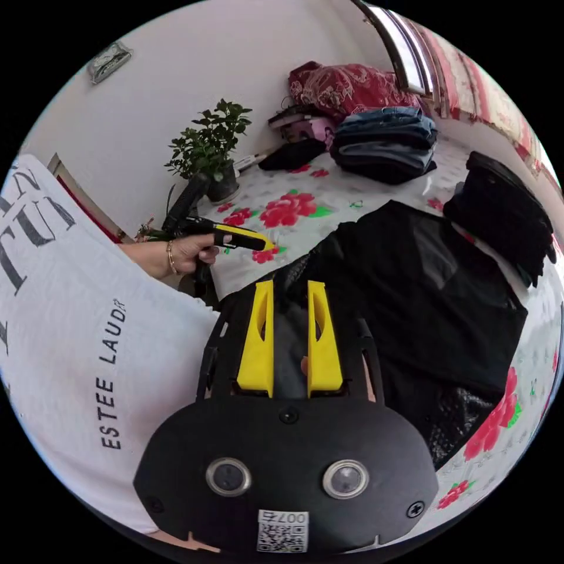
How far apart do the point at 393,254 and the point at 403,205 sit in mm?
216

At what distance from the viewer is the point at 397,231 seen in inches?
13.98

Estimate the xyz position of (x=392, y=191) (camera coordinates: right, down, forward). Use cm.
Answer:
(43.6, -38.2, 50.6)

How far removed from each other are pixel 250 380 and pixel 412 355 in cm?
31.8

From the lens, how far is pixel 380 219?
0.393 m

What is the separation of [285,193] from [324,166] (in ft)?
1.061

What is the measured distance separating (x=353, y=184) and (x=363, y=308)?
575 mm

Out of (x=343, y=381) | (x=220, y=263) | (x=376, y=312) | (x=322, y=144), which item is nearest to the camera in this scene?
(x=343, y=381)

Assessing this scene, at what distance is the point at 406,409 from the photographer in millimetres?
188

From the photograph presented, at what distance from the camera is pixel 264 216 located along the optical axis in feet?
2.098

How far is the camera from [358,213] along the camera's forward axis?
49.0 centimetres

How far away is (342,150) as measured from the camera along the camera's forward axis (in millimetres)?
531

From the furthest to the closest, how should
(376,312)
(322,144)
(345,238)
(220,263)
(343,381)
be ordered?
(322,144), (220,263), (345,238), (376,312), (343,381)

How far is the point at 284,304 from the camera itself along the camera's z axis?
358 mm

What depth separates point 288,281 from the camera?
1.241ft

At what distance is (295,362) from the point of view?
0.291m

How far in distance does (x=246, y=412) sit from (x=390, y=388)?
0.972 feet

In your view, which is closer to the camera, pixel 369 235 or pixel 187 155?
pixel 369 235

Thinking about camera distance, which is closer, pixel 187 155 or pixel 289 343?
pixel 289 343

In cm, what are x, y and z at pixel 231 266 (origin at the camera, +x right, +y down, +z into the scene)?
(-17.3, -6.8, 52.9)

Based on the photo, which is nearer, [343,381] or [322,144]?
[343,381]

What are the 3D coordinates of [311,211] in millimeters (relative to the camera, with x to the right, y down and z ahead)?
(104, -275, 561)

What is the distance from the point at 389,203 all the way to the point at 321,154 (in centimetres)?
77.6
